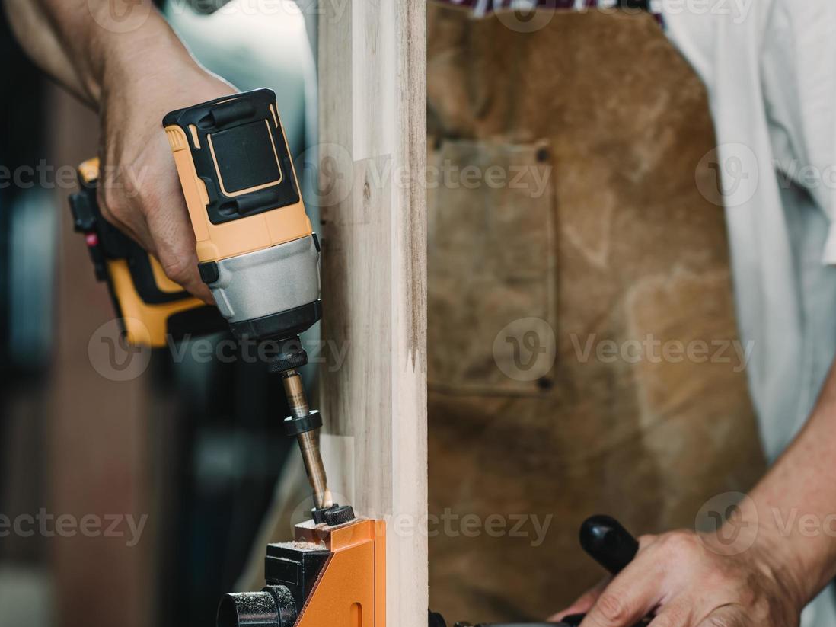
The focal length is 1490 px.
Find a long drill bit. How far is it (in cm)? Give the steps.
Position in the image: (307, 440)
Edges: (288, 369), (326, 507)
Apparent span = sqrt((326 - 288)^2 + (507 - 369)^2) = 143 px
True span: about 7.9 cm
Distance = focal length * true span / apparent span = 1490 * 7.9 / 143 = 82.3 cm
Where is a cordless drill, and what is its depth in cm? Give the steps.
Position in the image: (240, 246)
Edges: (210, 102), (317, 519)
Apparent span = sqrt((317 - 210)^2 + (519 - 102)^2) = 431 px
True span: about 23.0 cm
Distance = focal length * true span / apparent span = 1490 * 23.0 / 431 = 79.5 cm
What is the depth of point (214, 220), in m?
0.795
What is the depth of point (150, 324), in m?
0.971
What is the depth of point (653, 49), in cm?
116.2
